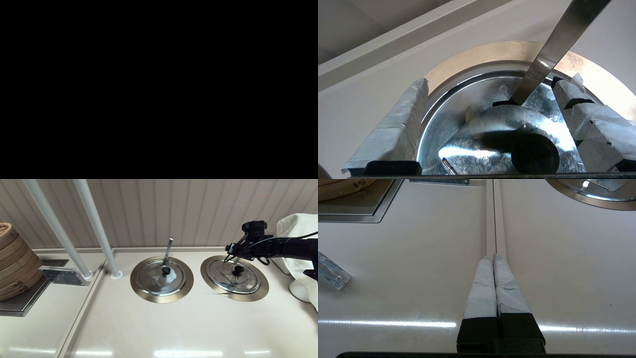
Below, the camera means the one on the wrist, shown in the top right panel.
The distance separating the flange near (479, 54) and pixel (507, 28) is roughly 5 centimetres.
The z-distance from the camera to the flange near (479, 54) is 20 centimetres.
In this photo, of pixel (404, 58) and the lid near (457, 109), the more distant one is pixel (404, 58).
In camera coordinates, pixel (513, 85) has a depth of 19 centimetres.
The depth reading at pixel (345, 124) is 23 centimetres.
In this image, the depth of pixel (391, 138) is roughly 7 centimetres.
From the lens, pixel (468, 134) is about 18 centimetres away.
